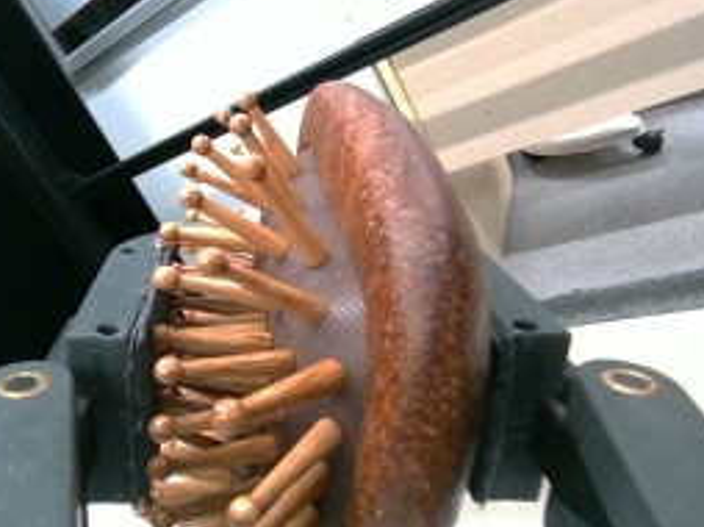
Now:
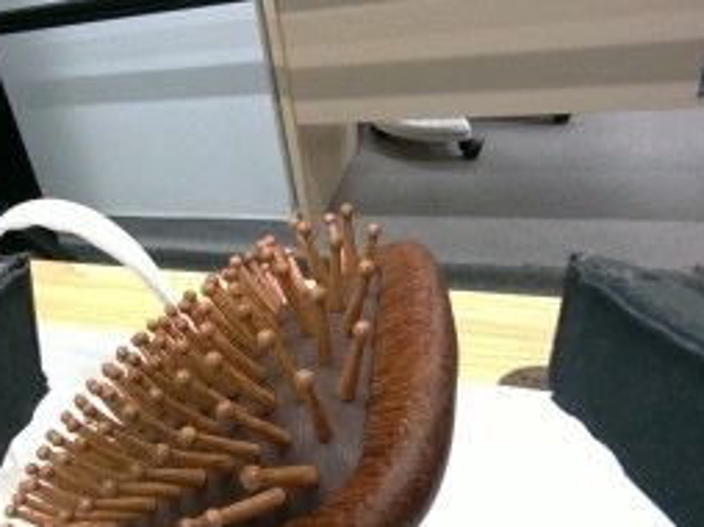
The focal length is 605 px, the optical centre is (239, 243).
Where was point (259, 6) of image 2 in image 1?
[375, 71]
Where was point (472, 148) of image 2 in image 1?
[651, 142]
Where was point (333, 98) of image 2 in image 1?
[478, 135]
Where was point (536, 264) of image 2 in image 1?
out of view
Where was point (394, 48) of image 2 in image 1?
[531, 65]
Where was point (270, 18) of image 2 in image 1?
[389, 78]
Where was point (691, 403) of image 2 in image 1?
on the gripper
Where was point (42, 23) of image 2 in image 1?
[177, 151]
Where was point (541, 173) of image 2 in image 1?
out of view
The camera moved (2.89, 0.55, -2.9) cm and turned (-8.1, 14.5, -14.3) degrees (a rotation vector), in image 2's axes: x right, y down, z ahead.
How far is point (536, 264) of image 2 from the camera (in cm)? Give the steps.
Same point in image 1: out of view, so can't triangulate
Depth ≈ 129.6 cm
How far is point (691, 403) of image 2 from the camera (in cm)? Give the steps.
Same point in image 1: it moves with the camera, so can't triangulate
Depth ≈ 7.2 cm
